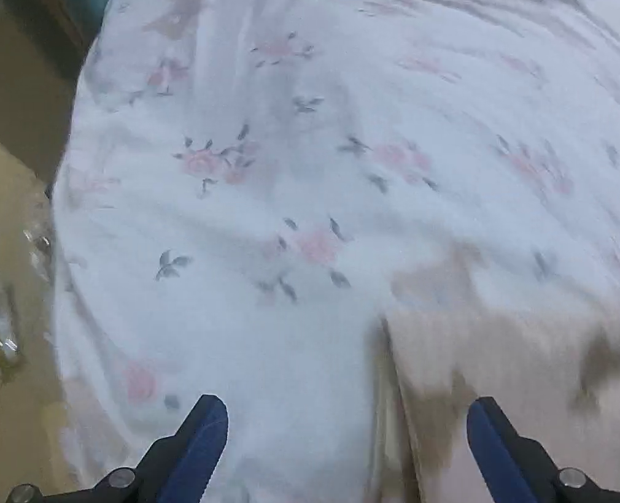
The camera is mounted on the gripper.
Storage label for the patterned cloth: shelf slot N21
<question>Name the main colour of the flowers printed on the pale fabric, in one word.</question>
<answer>Pink</answer>
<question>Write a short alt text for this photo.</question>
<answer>A robot gripper reaches over pale floral fabric with a tan and brown patterned cloth at the lower right.</answer>
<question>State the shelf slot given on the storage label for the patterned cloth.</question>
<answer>The patterned cloth should go in shelf slot N21.</answer>
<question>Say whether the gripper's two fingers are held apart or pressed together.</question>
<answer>Held apart</answer>
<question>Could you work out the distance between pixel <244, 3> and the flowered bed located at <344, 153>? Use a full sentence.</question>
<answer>The segment joining pixel <244, 3> and the flowered bed located at <344, 153> has a length of 21.1 cm.</answer>
